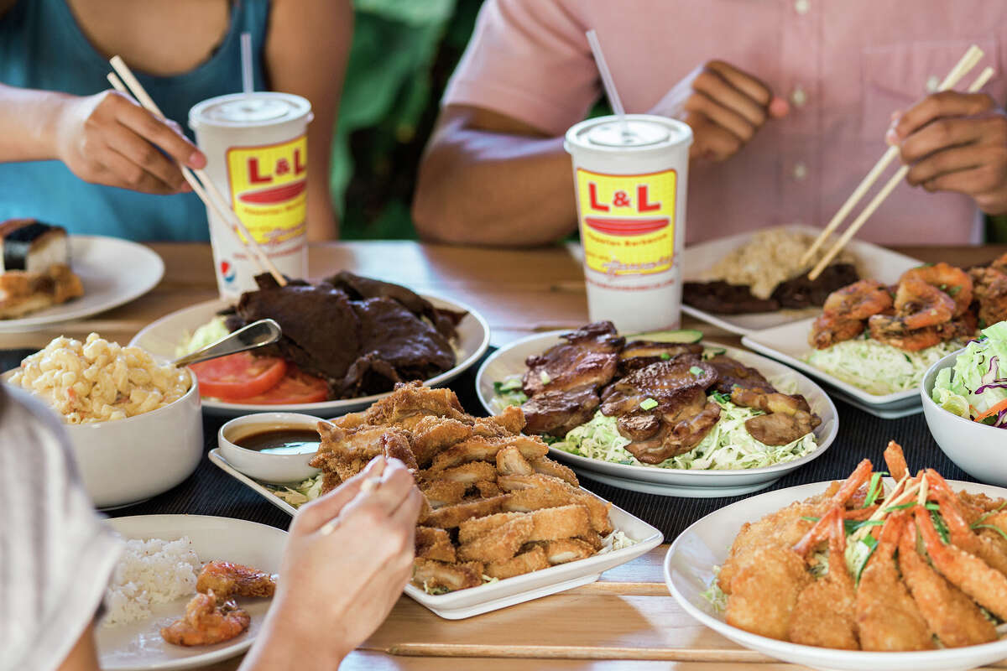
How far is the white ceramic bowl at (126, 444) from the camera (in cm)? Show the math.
Edge pixels: (79, 471), (202, 424)
Physical span ≈ 8.6 cm
Span in the image = sqrt((202 - 79)^2 + (471 - 424)^2) = 132 px
Focal length ≈ 1890 px
Depth = focal length * physical span / span in the image = 1890 * 8.6 / 132 = 123.1 cm
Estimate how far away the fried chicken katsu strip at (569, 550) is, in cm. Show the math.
Edge pixels: (546, 555), (591, 545)
Physical span ≈ 2.8 cm
Span in the image = sqrt((591 - 546)^2 + (555 - 545)^2) = 46 px
Depth = focal length * physical span / span in the image = 1890 * 2.8 / 46 = 115.0 cm
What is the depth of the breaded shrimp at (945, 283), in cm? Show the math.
Edge pixels: (909, 269), (968, 307)
Physical span ≈ 5.1 cm
Span in the image = sqrt((968 - 909)^2 + (307 - 269)^2) = 70 px
Depth = focal length * physical span / span in the image = 1890 * 5.1 / 70 = 137.7 cm
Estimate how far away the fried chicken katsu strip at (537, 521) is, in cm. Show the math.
Edge pixels: (458, 535), (589, 518)
Physical span ≈ 8.0 cm
Span in the image = sqrt((589 - 458)^2 + (535 - 518)^2) = 132 px
Depth = focal length * physical span / span in the image = 1890 * 8.0 / 132 = 114.5 cm
